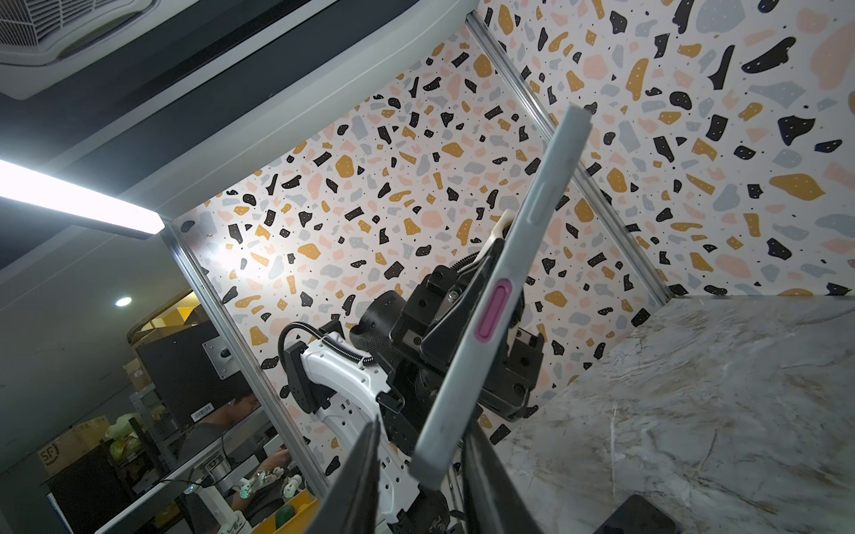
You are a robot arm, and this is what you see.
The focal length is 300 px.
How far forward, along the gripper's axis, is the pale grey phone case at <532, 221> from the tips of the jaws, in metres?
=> approx. 0.037 m
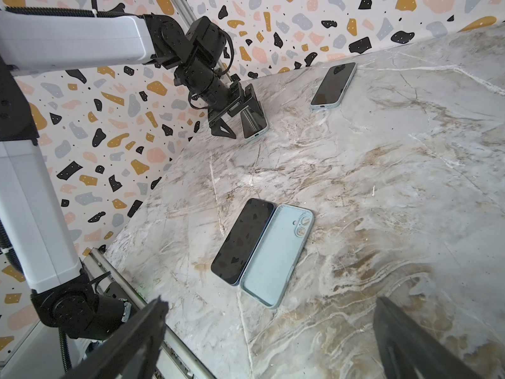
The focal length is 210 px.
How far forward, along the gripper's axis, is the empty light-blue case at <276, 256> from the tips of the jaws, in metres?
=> approx. 0.192 m
